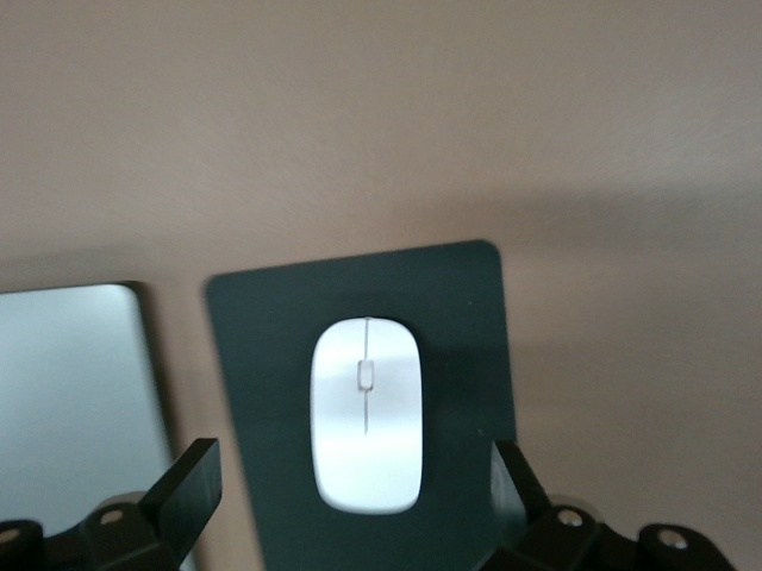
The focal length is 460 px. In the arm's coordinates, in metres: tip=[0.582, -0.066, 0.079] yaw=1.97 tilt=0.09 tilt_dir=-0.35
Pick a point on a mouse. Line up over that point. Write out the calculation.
Mouse: pixel (366, 403)
Spot straight below the gripper: (373, 389)
Gap right in the picture: about -0.003 m
Gap up in the picture: about -0.008 m
Picture right, in the arm's axes = (cos(yaw), sin(yaw)) = (cos(1.97), sin(1.97)) = (-0.389, 0.921)
Picture up, in the arm's axes = (-sin(yaw), cos(yaw)) = (-0.921, -0.389)
Move = gap right * picture right + gap up * picture up = -0.003 * (-0.389, 0.921) + (-0.008) * (-0.921, -0.389) = (0.009, 0.000) m
Goal = tip + move = (0.582, -0.066) + (0.009, 0.000) = (0.591, -0.066) m
Length of the move = sqrt(0.009^2 + 0.000^2) = 0.009 m
Lined up to begin with (within 0.02 m)? 0.009 < 0.02, so yes
